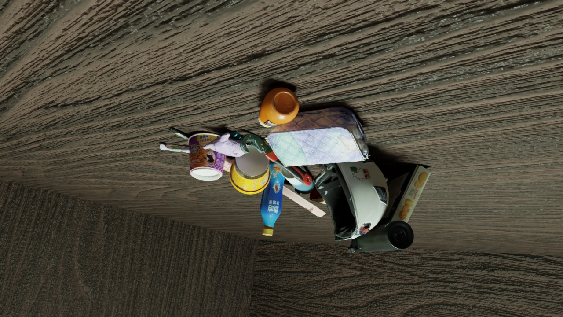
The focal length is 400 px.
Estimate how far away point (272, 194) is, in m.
1.17
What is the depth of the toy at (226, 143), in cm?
101.7
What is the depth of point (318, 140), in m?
0.82
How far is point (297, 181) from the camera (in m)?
1.21
